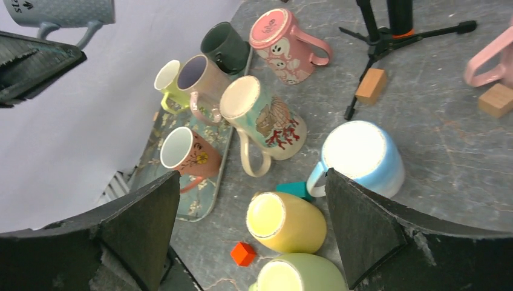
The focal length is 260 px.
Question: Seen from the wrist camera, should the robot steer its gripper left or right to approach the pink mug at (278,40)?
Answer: right

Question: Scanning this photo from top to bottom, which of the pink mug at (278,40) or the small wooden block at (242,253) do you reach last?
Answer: the small wooden block

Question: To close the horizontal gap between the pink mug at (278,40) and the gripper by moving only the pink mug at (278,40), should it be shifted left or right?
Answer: left

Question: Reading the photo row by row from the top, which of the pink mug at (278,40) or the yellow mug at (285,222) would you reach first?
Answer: the pink mug

